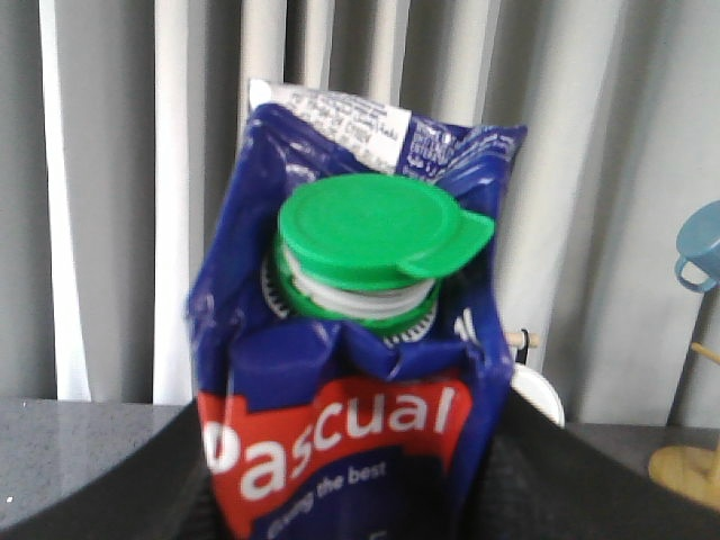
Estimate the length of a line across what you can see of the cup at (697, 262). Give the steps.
Actual span ≈ 8.1 cm
Edge pixels: (697, 210), (697, 291)
Span in the image = 291 - 210 = 81 px
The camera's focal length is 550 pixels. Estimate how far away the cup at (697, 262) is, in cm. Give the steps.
Distance from the camera = focal length · actual span / span in the image = 550 · 8.1 / 81 = 55.0 cm
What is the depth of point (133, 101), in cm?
56.1
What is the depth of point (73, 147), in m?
0.535
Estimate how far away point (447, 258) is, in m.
0.074
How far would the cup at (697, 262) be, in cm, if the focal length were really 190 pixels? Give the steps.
Distance from the camera = focal length · actual span / span in the image = 190 · 8.1 / 81 = 19.0 cm
